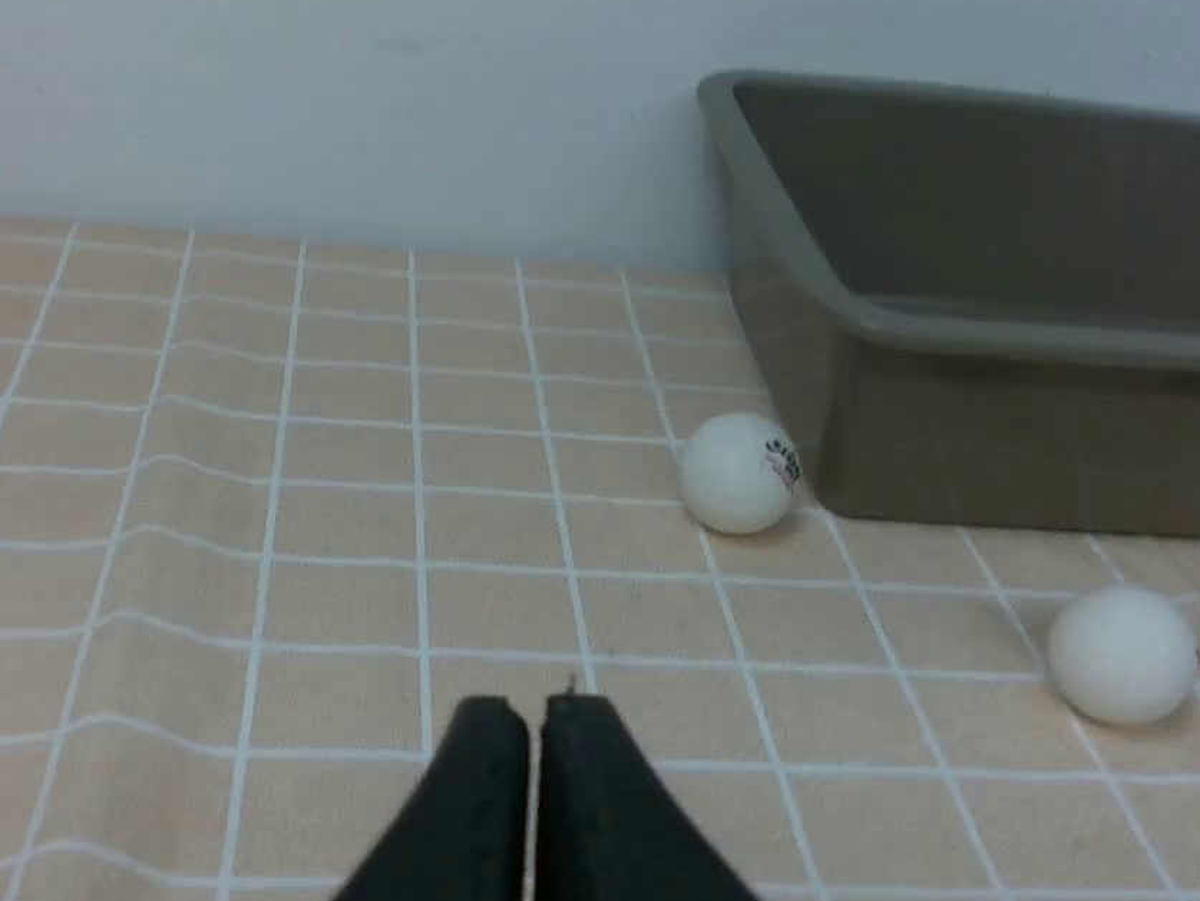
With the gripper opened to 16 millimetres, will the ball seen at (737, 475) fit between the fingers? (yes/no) no
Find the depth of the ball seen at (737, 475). 41.3 centimetres
